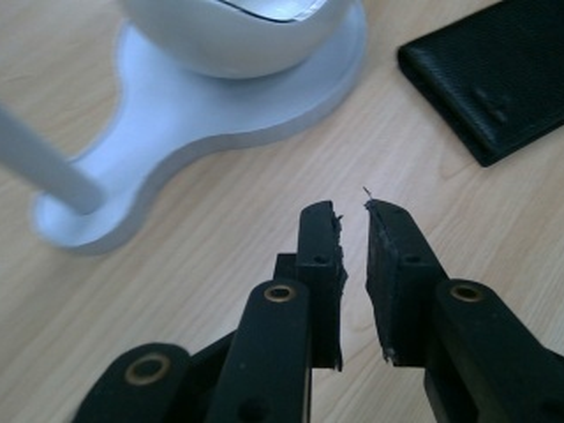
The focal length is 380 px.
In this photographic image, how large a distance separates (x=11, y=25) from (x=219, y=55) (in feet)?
0.73

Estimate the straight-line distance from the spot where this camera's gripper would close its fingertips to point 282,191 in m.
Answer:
0.11

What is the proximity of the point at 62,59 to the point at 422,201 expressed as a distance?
271 millimetres

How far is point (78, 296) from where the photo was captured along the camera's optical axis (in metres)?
0.21

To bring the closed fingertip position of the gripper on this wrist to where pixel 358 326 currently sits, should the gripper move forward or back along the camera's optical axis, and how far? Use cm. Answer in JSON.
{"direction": "forward", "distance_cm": 7.3}

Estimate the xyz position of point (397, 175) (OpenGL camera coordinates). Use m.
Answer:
(0.067, 0.021, -0.216)

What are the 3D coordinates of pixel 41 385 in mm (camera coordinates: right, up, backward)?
(-117, -85, -195)

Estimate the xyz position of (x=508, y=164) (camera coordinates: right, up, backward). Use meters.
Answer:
(0.130, 0.027, -0.209)

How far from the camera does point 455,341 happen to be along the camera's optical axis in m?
0.06

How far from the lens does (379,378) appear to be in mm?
174

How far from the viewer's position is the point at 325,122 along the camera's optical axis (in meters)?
0.24

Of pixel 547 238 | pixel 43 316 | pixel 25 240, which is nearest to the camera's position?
pixel 547 238

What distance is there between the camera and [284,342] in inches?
2.39

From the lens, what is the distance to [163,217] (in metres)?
0.22

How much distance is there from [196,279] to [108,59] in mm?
181

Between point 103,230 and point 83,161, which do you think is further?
point 83,161

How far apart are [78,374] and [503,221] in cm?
23.1

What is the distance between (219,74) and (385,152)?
0.10 meters

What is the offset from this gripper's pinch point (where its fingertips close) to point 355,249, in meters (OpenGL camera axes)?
(0.020, -0.013, -0.089)

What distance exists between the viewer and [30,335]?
206 mm

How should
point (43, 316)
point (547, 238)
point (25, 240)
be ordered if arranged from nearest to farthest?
1. point (547, 238)
2. point (43, 316)
3. point (25, 240)

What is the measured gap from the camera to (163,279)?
0.685ft

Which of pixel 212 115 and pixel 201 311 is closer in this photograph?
pixel 201 311

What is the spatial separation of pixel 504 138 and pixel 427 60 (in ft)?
0.22

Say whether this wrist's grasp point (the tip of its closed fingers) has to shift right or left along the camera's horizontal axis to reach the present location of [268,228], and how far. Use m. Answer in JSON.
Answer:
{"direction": "left", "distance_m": 0.025}

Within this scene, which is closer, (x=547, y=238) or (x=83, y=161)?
(x=547, y=238)

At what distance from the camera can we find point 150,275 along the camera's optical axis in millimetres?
211
